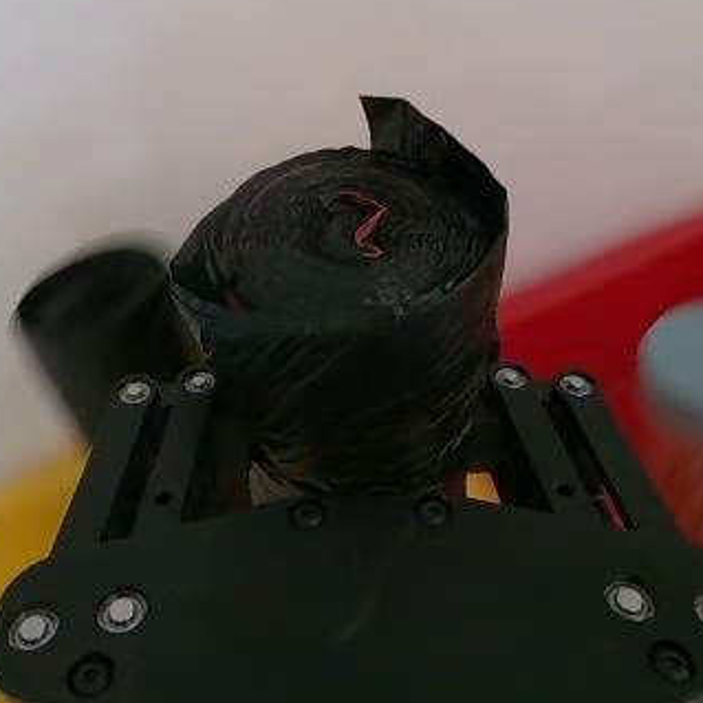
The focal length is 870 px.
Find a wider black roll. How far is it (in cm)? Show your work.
Location: (338, 287)
Opposite edges: (236, 408), (506, 218)
Apparent span = √((506 − 236)² + (408 − 218)²) = 330 px
True span ≈ 5.6 cm
Depth = focal length × true span ÷ apparent span = 870 × 5.6 ÷ 330 = 14.8 cm
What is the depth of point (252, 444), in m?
0.154
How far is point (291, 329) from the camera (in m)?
0.136
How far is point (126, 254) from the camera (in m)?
0.268
